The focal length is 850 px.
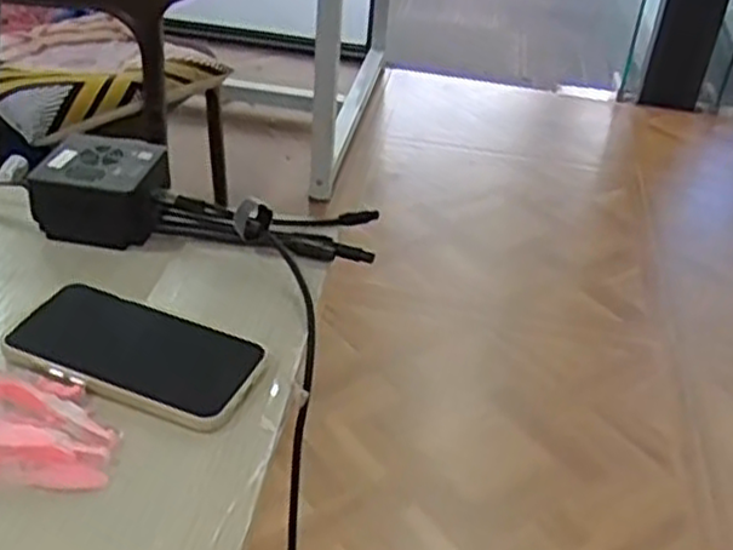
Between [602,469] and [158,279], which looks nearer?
[158,279]

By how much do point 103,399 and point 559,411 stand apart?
116.7 cm

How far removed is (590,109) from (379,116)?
825 mm

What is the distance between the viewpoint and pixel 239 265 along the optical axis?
587 millimetres

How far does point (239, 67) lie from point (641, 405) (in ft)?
4.928

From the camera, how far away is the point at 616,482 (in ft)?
4.608

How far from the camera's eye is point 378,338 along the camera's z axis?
5.476 feet

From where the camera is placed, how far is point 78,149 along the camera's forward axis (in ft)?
1.986

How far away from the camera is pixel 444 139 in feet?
7.781

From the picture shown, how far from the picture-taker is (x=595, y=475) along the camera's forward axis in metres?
1.407

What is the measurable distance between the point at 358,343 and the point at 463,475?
0.358 metres

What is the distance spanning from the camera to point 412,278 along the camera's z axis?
1814 mm

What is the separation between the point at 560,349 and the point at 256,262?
1228 mm

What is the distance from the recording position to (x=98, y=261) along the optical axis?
58.7 centimetres

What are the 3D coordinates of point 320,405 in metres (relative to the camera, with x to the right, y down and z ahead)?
(-0.081, 0.230, 1.506)

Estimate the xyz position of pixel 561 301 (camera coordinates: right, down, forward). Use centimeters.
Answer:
(42.3, 5.6, 184.4)

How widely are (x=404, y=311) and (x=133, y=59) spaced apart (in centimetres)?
70.2

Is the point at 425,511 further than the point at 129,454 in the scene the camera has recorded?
Yes

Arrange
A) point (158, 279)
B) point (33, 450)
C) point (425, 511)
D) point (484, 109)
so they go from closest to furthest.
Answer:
point (33, 450) < point (158, 279) < point (425, 511) < point (484, 109)

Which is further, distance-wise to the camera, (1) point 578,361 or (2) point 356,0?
(2) point 356,0

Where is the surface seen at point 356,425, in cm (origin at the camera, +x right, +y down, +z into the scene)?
(-1.7, 26.7, 150.5)

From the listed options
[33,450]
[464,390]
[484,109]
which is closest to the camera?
[33,450]

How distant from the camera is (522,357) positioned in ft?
5.390
